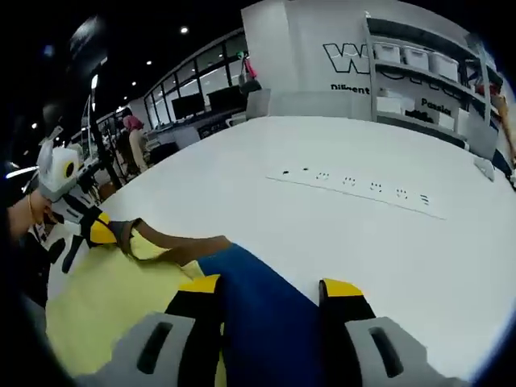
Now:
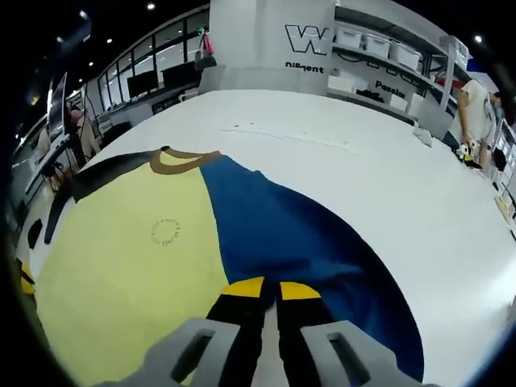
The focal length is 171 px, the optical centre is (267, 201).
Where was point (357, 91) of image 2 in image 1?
[406, 112]
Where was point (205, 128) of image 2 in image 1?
[246, 173]
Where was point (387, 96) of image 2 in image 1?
[435, 115]
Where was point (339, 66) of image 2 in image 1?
[383, 85]
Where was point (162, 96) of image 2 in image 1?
[209, 119]
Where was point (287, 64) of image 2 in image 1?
[332, 86]
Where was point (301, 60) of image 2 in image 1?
[345, 82]
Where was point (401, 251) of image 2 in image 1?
out of view
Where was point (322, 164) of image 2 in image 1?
[404, 250]
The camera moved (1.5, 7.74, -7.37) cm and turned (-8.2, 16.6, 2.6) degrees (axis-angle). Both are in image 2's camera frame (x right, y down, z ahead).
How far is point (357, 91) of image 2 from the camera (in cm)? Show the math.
Same point in image 1: (406, 112)
Lens distortion: too large to triangulate
Estimated depth ≈ 143.4 cm
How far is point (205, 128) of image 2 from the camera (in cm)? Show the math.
Same point in image 1: (246, 173)
Lens distortion: too large to triangulate
Estimated depth ≈ 34.7 cm
